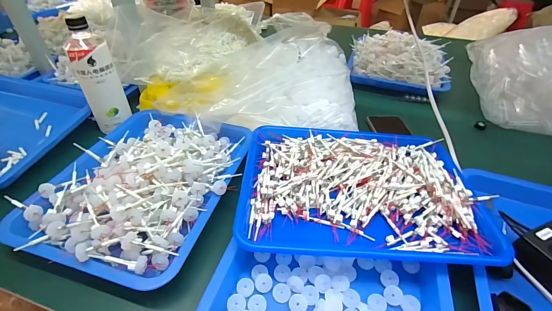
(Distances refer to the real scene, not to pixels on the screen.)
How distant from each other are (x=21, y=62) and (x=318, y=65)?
2.499 feet

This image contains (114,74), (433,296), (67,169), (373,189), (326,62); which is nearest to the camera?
(433,296)

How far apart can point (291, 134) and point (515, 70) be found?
1.762 feet

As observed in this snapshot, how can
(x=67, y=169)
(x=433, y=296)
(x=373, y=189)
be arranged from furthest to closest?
1. (x=67, y=169)
2. (x=373, y=189)
3. (x=433, y=296)

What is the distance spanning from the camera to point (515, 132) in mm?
620

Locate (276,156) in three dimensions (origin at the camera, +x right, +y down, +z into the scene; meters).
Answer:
(0.001, 0.002, 0.450)

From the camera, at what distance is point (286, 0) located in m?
2.427

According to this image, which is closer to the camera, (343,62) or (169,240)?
(169,240)

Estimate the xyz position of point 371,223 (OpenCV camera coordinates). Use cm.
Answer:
(12.9, 9.2, 38.3)

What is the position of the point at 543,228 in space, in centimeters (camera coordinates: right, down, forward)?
(34.7, 9.5, 37.0)

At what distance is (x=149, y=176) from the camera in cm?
40.4

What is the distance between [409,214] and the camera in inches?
15.12

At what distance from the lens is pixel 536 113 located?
592mm

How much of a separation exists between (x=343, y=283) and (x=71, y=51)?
0.548m

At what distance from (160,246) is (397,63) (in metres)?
0.703

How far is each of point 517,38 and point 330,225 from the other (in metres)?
0.774

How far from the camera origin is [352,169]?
0.428 metres

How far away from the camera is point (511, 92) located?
613 mm

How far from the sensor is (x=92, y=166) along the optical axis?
0.475 meters

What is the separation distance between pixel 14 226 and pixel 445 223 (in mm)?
580

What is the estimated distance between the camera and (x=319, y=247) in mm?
359

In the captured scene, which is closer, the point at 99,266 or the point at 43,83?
the point at 99,266

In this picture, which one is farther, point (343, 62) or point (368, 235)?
point (343, 62)
